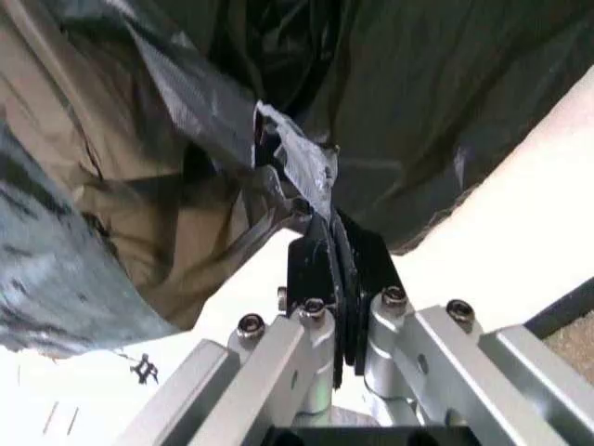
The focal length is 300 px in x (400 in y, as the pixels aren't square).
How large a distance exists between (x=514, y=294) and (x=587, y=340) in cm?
12.3

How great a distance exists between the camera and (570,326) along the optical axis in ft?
1.530

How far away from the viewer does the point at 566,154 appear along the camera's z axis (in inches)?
12.13

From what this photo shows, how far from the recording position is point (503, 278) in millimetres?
421

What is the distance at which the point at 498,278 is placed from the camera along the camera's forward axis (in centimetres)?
42.2

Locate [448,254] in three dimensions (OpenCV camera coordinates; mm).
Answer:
(207, 29, 400)

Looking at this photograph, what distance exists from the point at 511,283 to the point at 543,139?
19.0 cm

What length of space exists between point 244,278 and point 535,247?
0.395 m

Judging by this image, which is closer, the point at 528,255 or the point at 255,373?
the point at 255,373

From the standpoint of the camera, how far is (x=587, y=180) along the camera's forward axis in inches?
12.79

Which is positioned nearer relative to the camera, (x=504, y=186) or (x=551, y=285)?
(x=504, y=186)

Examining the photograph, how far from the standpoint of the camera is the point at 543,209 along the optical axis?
13.78 inches

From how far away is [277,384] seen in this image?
0.218 ft

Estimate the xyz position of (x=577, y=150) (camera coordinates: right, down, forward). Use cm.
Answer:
(29.1, -5.7, 30.5)

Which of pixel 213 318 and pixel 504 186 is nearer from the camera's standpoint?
pixel 504 186

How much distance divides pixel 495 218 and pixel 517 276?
0.108 metres

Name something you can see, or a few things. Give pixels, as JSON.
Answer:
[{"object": "garbage bag", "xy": [297, 172]}]

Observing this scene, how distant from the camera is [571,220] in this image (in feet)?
1.171
